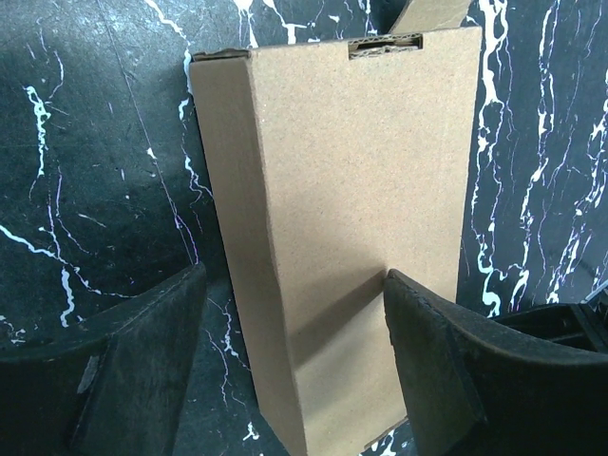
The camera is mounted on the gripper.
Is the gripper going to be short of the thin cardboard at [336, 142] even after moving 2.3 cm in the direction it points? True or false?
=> false
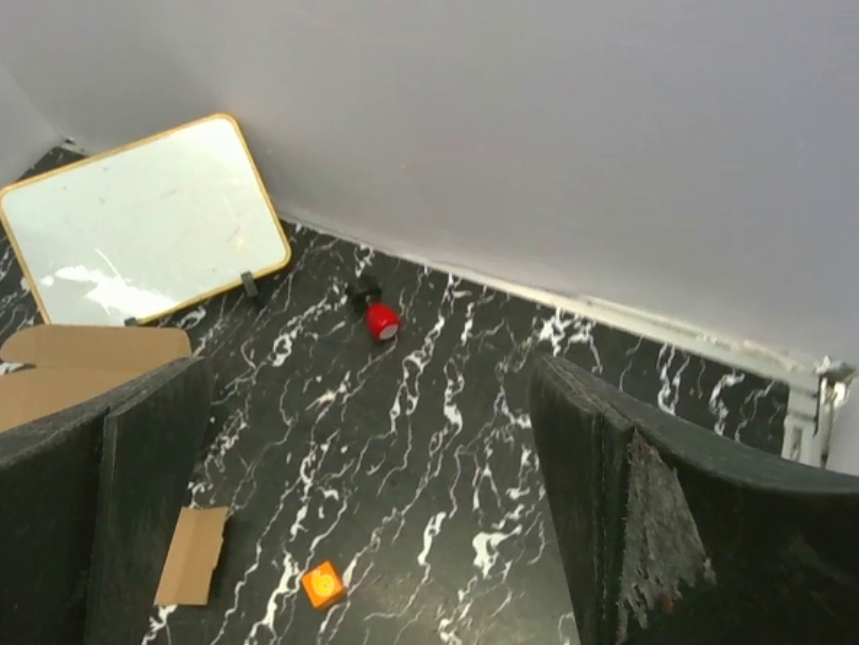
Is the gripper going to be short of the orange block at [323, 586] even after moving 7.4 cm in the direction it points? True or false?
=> false
